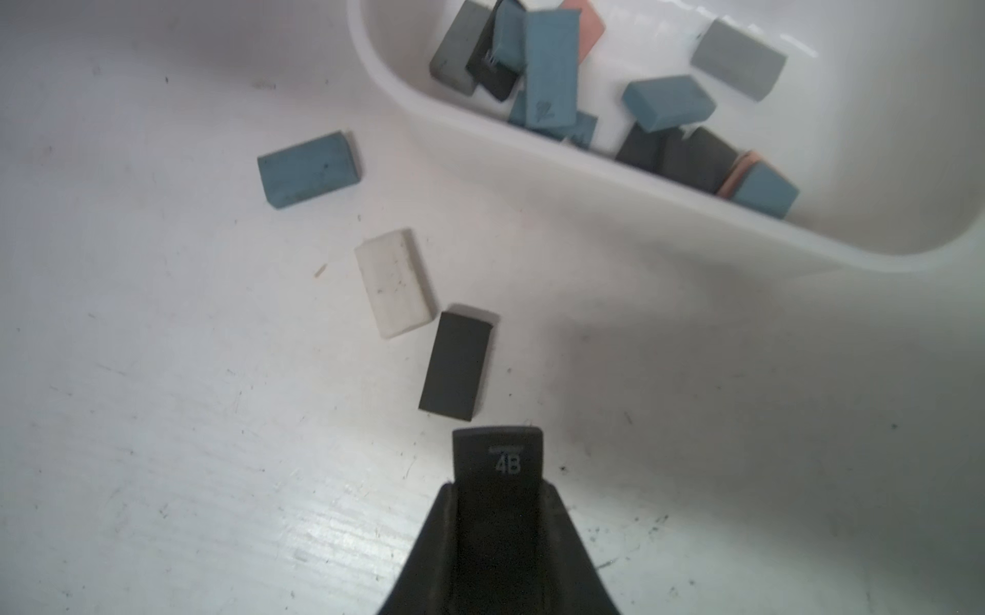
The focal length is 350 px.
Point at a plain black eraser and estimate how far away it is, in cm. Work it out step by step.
Pixel: (456, 364)
Edge pixels: (430, 360), (482, 372)
Size in pixels = sqrt((482 - 430)**2 + (372 - 360)**2) = 53 px
True size ~ 2.5 cm
Distance = focal length * true size / size in pixels = 350 * 2.5 / 53 = 16.5 cm
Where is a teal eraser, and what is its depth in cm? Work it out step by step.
Pixel: (309, 169)
Edge pixels: (262, 185), (352, 155)
Size in pixels = sqrt((352 - 262)**2 + (185 - 155)**2) = 95 px
True size ~ 4.6 cm
Distance = focal length * true size / size in pixels = 350 * 4.6 / 95 = 16.9 cm
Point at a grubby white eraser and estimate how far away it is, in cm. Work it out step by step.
Pixel: (398, 302)
Edge pixels: (380, 236), (408, 330)
Size in pixels = sqrt((408 - 380)**2 + (330 - 236)**2) = 98 px
True size ~ 4.6 cm
Distance = focal length * true size / size in pixels = 350 * 4.6 / 98 = 16.4 cm
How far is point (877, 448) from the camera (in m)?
0.168
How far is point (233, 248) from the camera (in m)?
0.179
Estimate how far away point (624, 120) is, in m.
0.191
